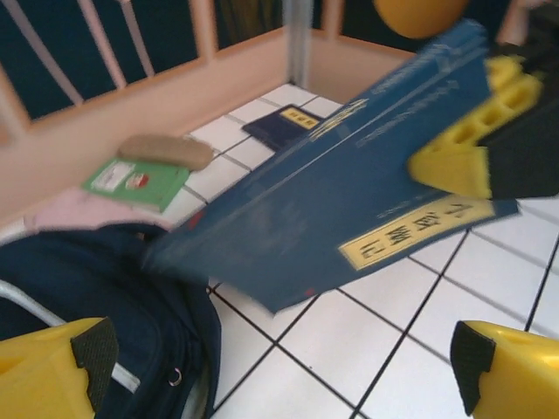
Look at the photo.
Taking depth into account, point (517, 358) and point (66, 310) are 33.5 cm apart.
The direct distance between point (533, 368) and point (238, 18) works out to 74.2 cm.
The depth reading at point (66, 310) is 30.2 cm.
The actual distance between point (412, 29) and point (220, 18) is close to 36.4 cm.
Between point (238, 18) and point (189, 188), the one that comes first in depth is point (189, 188).
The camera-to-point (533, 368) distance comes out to 6.6 cm.
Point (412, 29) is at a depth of 65.2 cm.
